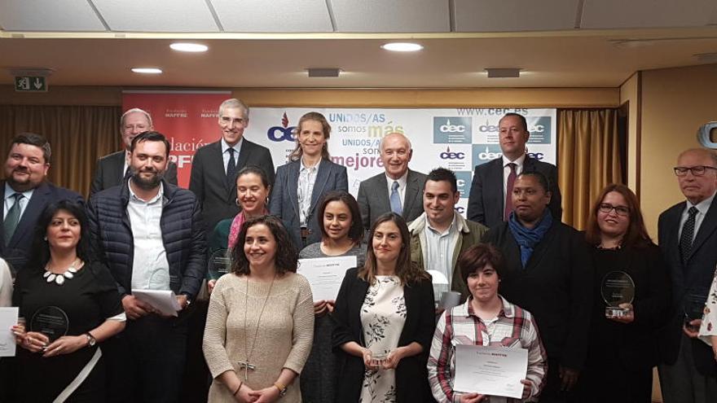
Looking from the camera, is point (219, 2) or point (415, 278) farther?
point (219, 2)

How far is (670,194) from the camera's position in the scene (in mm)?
6938

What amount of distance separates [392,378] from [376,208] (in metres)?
1.34

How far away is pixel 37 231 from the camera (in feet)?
14.5

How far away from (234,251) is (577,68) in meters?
3.58

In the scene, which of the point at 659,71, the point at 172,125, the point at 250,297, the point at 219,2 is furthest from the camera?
the point at 172,125

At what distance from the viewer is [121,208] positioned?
4.75 meters

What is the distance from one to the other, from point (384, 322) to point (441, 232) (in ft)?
2.35

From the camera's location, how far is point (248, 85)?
811 centimetres

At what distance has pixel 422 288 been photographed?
4.36 meters

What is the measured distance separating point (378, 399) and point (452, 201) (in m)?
1.14

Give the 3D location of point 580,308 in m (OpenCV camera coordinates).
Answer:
(1.10, 0.53, 4.49)

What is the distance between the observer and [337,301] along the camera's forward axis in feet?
14.5

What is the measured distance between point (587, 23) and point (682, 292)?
5.63ft

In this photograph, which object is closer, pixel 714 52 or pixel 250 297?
pixel 250 297

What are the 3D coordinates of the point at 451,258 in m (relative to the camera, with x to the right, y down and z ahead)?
(0.49, 0.30, 4.76)

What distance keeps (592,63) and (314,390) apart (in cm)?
345

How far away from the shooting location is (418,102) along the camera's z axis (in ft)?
26.9

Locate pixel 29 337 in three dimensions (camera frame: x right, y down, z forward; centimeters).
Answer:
(-155, 64, 429)

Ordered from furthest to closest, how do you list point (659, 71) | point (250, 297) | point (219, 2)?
point (659, 71) > point (219, 2) > point (250, 297)

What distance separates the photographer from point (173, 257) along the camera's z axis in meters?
4.74

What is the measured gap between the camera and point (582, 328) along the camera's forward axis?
14.6 ft
